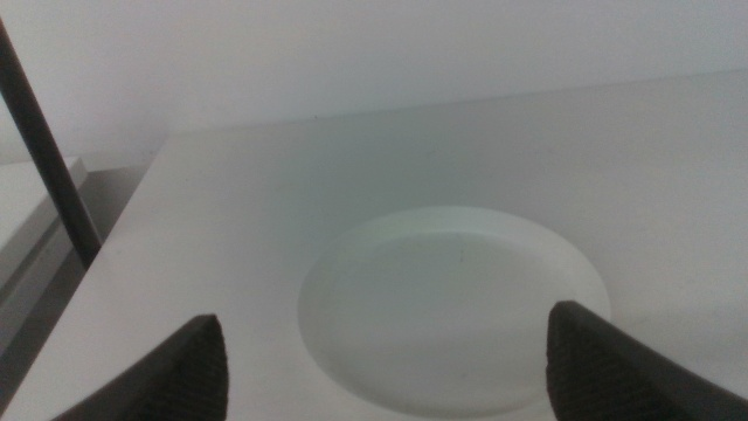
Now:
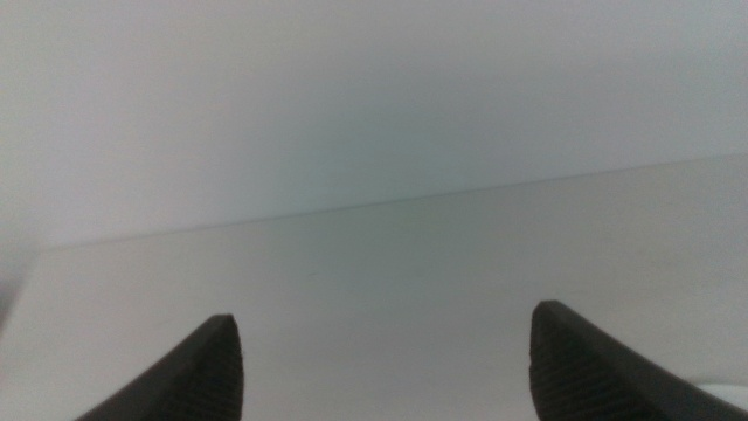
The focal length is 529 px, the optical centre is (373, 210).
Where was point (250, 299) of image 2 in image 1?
[383, 183]
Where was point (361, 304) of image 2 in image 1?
[508, 188]
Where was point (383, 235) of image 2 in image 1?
[530, 133]
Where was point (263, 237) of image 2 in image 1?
[396, 137]
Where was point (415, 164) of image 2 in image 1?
[568, 60]
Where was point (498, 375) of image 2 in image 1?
[691, 249]
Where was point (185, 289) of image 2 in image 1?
[316, 174]
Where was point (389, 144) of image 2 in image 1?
[538, 34]
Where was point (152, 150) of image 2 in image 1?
[287, 41]
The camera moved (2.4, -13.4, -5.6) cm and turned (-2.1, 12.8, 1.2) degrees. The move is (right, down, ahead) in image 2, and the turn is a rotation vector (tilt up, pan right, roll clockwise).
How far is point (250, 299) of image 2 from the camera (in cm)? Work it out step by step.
Same point in image 1: (383, 183)
Lens distortion: small
Corrected for the turn = (383, 183) rotated by (2.1, -12.8, -1.2) degrees = (262, 164)
Parallax in y = 164 - 299 = -135 px
Pixels from centre = 164 - 210 = -46 px
Depth = (focal length × move down - pixels from centre × move ahead) / parallax = (529 × (-13.4) - (-46) × (-5.6)) / (-135) = (-7088.6 - 257.6) / (-135) = -7346.2 / (-135) = 54.4 cm
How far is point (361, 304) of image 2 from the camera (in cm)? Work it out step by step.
Same point in image 1: (508, 188)
Lens distortion: small
Corrected for the turn = (508, 188) rotated by (2.1, -12.8, -1.2) degrees = (386, 168)
Parallax in y = 168 - 304 = -136 px
Pixels from centre = 168 - 210 = -42 px
Depth = (focal length × move down - pixels from centre × move ahead) / parallax = (529 × (-13.4) - (-42) × (-5.6)) / (-136) = (-7088.6 - 235.2) / (-136) = -7323.8 / (-136) = 53.9 cm
